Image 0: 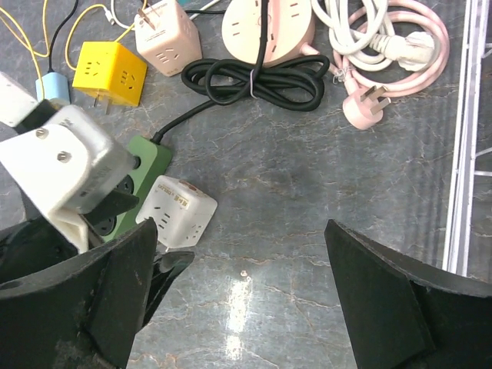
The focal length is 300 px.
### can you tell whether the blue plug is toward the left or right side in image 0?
Left.

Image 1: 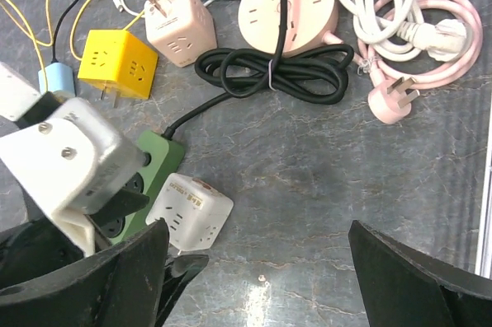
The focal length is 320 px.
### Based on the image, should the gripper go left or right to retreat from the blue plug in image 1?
Right.

